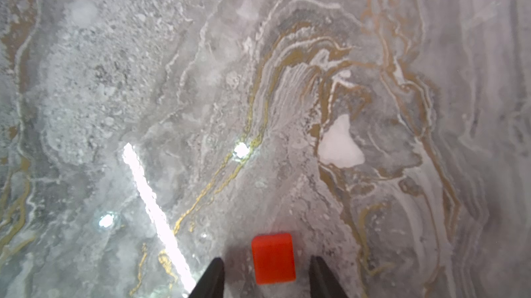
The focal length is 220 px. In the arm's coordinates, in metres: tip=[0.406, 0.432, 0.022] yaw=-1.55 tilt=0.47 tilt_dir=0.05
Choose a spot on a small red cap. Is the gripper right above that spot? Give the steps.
Small red cap: pixel (273, 257)
Spot straight below the gripper: (266, 270)
Offset right in the picture: about 0.003 m
Offset up in the picture: about 0.007 m
Picture right, in the arm's axes = (cos(yaw), sin(yaw)) = (cos(-1.55), sin(-1.55)) = (0.021, -1.000)
Picture up, in the arm's axes = (-sin(yaw), cos(yaw)) = (1.000, 0.021)
Move = offset right * picture right + offset up * picture up = 0.003 * (0.021, -1.000) + 0.007 * (1.000, 0.021) = (0.007, -0.003) m
Target = tip + move = (0.406, 0.432) + (0.007, -0.003) = (0.413, 0.429) m
Distance to move = sqrt(0.007^2 + (-0.003)^2) = 0.008 m
Lined up (within 0.02 m)? 0.008 < 0.02, so yes
